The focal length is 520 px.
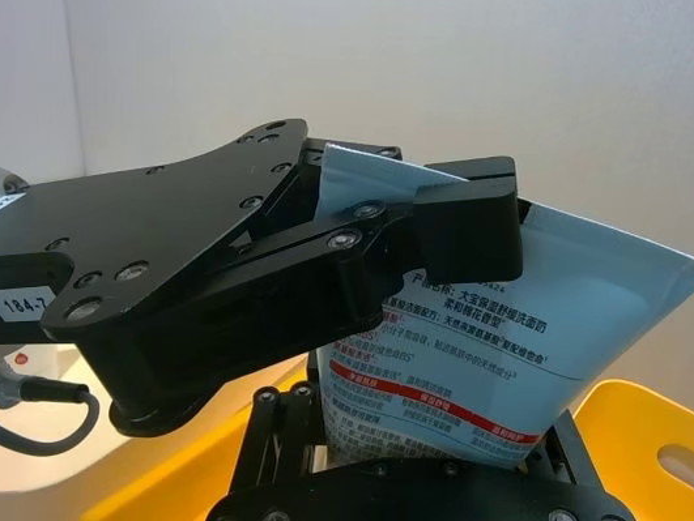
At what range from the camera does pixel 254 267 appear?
96mm

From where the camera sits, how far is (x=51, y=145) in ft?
2.39

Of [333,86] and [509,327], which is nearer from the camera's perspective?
[509,327]

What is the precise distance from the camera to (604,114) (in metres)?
0.33

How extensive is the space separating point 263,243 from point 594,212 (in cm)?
32.3

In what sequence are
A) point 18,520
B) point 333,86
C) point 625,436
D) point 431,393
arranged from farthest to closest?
point 333,86 > point 625,436 > point 18,520 > point 431,393

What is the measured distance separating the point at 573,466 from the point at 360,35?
39.3 centimetres

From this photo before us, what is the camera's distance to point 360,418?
0.401 ft

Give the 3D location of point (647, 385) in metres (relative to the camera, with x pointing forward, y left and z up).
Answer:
(0.377, -0.228, -0.095)

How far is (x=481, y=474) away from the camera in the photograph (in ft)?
0.38

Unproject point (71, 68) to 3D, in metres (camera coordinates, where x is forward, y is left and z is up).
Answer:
(0.713, 0.378, 0.264)

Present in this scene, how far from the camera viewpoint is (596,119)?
1.105 ft

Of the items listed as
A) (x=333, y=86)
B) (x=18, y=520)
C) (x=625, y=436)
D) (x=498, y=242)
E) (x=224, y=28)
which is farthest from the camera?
(x=224, y=28)

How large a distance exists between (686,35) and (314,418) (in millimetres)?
313

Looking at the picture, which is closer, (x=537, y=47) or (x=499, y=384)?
(x=499, y=384)

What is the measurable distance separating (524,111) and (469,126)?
45mm

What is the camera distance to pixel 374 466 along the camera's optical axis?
0.392 feet

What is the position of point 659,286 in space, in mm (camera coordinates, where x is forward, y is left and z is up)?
(88, -56, -5)

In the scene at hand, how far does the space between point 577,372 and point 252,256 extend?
0.07 metres

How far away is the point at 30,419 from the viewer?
1.418 feet

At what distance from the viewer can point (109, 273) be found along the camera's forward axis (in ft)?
0.33

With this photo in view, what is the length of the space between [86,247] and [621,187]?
0.34 meters

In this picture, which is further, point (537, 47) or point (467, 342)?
point (537, 47)
